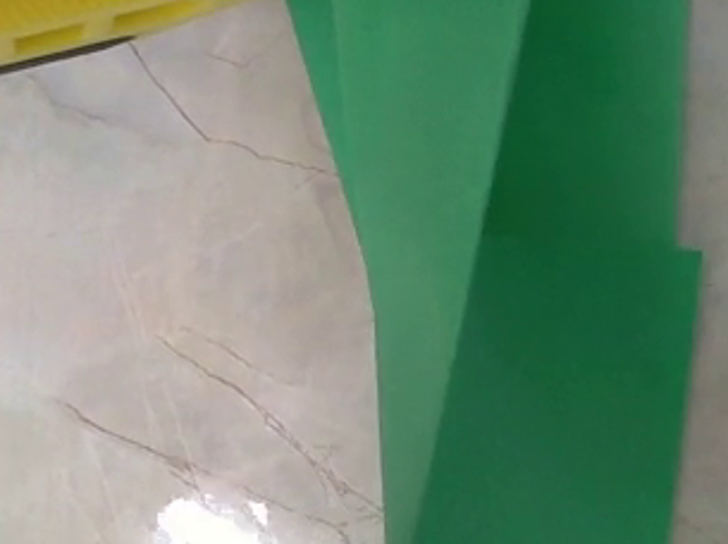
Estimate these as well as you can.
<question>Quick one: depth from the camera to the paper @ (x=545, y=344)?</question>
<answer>0.118 m</answer>
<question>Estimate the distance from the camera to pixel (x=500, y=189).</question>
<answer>0.122 m</answer>
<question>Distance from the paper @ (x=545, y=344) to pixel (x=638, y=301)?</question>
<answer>0.013 m</answer>
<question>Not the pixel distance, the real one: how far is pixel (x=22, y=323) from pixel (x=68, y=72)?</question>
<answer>0.043 m</answer>
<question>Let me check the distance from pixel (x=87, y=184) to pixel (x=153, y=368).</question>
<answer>0.034 m</answer>
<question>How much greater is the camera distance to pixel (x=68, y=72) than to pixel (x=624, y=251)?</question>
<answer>0.045 m</answer>
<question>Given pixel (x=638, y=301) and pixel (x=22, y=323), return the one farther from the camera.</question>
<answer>pixel (x=22, y=323)</answer>
